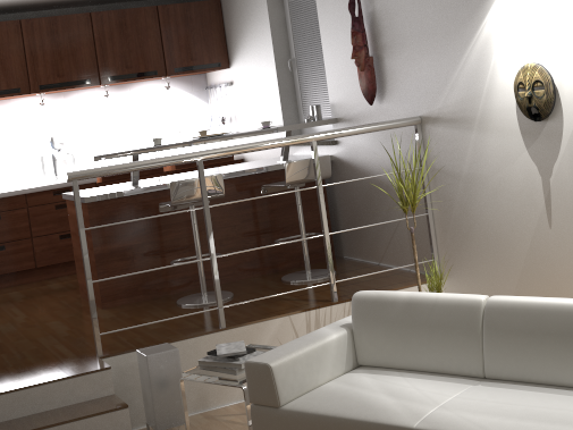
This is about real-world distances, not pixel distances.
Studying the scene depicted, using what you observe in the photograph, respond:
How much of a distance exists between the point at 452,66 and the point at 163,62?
3.44 meters

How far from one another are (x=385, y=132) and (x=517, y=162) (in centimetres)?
136

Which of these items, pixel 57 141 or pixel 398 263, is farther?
pixel 57 141

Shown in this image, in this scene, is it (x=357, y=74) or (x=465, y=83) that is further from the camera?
(x=357, y=74)

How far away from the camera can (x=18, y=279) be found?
8.31m

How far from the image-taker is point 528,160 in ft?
18.2

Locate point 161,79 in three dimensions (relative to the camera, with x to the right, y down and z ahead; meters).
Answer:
(-1.19, -1.29, 9.37)

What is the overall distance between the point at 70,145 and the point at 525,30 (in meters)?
4.92

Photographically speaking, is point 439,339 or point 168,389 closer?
point 439,339

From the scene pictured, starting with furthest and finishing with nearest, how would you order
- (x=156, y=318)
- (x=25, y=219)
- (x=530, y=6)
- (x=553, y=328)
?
(x=25, y=219) → (x=156, y=318) → (x=530, y=6) → (x=553, y=328)

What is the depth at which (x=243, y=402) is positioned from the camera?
19.5ft

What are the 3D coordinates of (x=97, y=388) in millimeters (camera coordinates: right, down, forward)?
(-1011, 922, 5319)

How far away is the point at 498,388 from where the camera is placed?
4420mm

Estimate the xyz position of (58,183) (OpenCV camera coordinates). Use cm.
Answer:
(-195, -27, 838)

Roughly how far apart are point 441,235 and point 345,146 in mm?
1231

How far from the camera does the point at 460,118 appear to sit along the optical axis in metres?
6.04

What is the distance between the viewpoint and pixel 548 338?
14.4 ft

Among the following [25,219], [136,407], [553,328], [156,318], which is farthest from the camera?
[25,219]

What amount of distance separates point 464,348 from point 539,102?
147 cm

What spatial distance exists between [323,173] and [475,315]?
2479 millimetres

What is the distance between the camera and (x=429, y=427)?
4.11 metres

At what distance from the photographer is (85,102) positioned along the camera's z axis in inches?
357

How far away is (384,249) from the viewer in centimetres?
713
